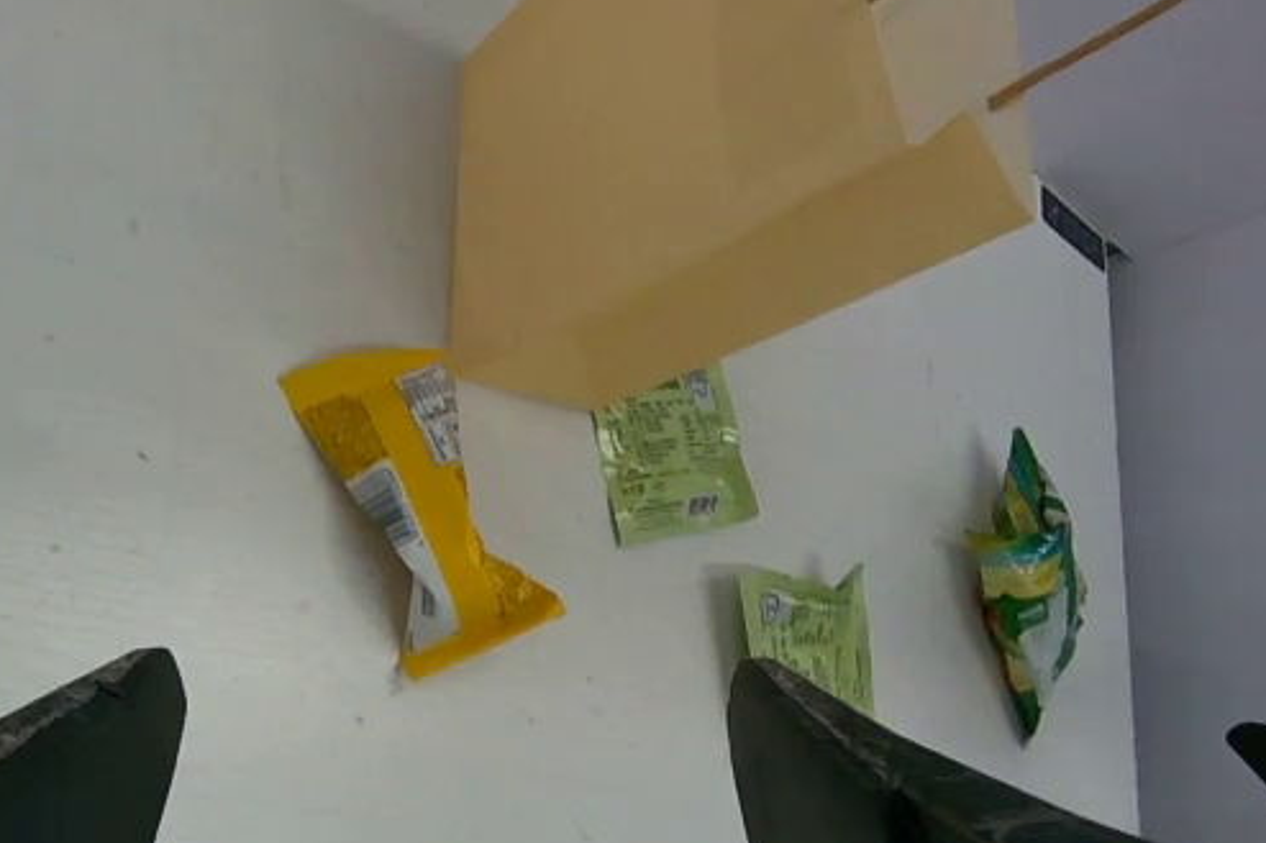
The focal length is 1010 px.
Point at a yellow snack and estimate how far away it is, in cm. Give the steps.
Location: (378, 411)
Endpoints: (354, 355), (489, 648)
Size in pixels = √((489 − 354)² + (648 − 355)²) = 323 px
Real size ≈ 12.3 cm
Distance from the camera = focal length × real size ÷ size in pixels = 1010 × 12.3 ÷ 323 = 38.5 cm
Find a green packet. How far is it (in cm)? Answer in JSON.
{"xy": [672, 462], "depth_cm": 48.1}
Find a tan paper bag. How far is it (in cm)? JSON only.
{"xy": [723, 137], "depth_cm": 30.3}
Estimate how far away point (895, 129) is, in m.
0.269
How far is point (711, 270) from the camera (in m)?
0.340
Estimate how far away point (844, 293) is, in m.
0.339
